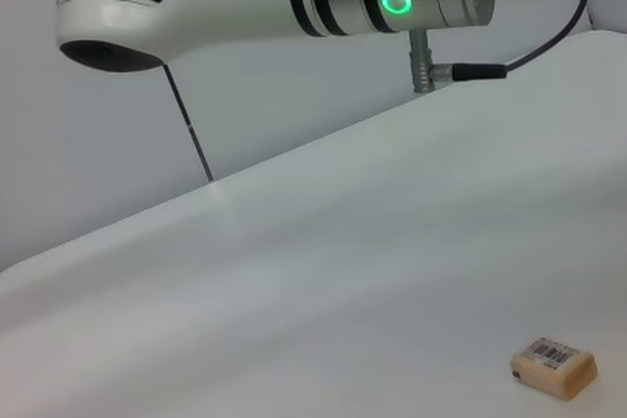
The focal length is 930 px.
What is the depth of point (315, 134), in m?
0.878
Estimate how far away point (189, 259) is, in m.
0.690
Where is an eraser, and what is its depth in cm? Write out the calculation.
Location: (553, 366)
Opposite edges: (514, 355), (593, 382)
Apparent size = √((593 - 514)² + (382 - 355)²) = 83 px
Real size ≈ 3.6 cm
Depth = focal length × real size / apparent size = 930 × 3.6 / 83 = 40.3 cm
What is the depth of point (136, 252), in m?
0.740
